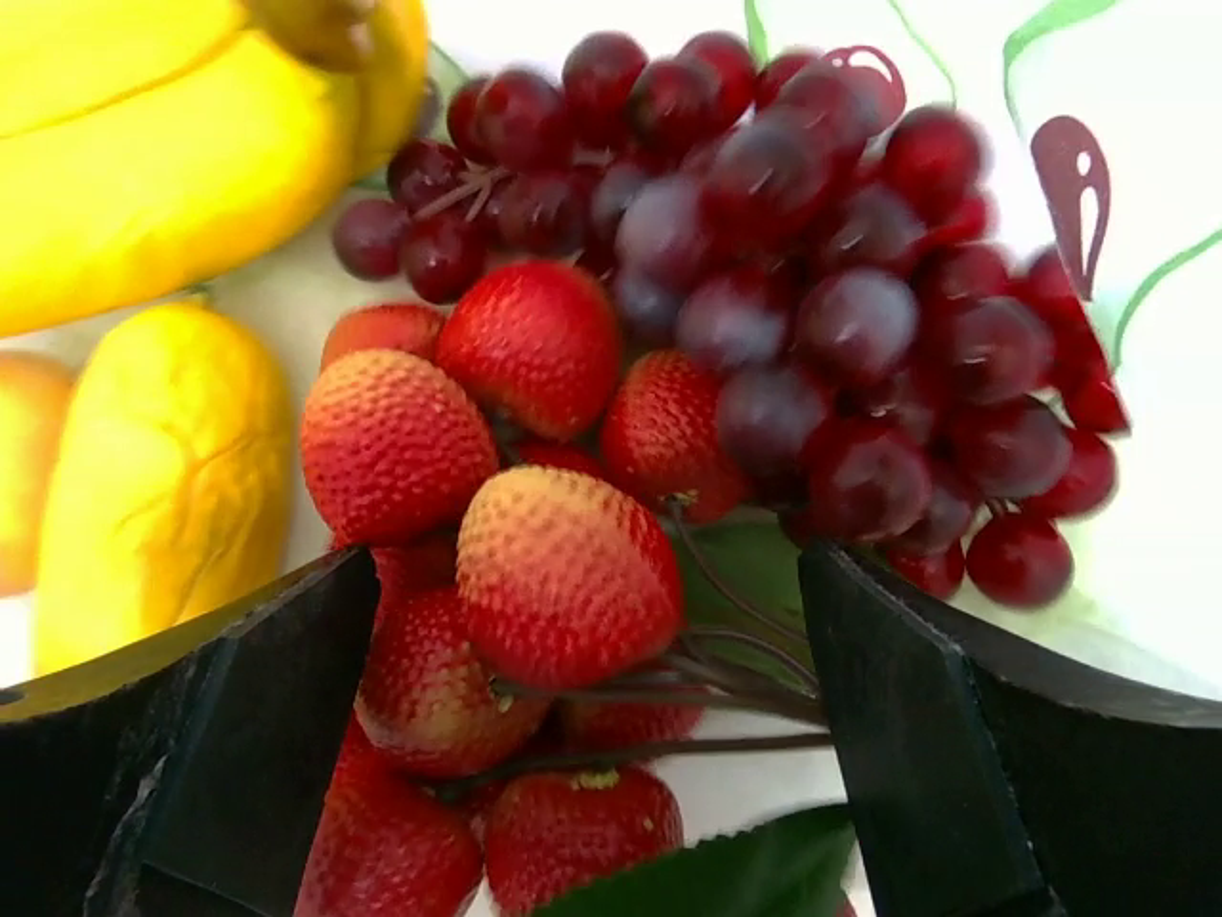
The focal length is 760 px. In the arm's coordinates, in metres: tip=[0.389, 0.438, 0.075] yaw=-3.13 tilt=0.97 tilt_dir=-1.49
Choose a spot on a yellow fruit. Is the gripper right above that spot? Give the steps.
Yellow fruit: at (167, 497)
Going straight down, the gripper lands at: (588, 561)
Offset right in the picture ≈ -0.091 m
Offset up in the picture ≈ 0.014 m
Picture right, in the arm's axes = (cos(yaw), sin(yaw)) = (cos(-3.13), sin(-3.13)) = (-1.000, -0.012)
Picture up, in the arm's axes = (-sin(yaw), cos(yaw)) = (0.012, -1.000)
Move = offset right * picture right + offset up * picture up = -0.091 * (-1.000, -0.012) + 0.014 * (0.012, -1.000) = (0.091, -0.013) m
Target = tip + move = (0.389, 0.438) + (0.091, -0.013) = (0.480, 0.425) m
Distance to move = sqrt(0.091^2 + (-0.013)^2) = 0.092 m
Lined up (within 0.02 m)? 0.092 >= 0.02, so no
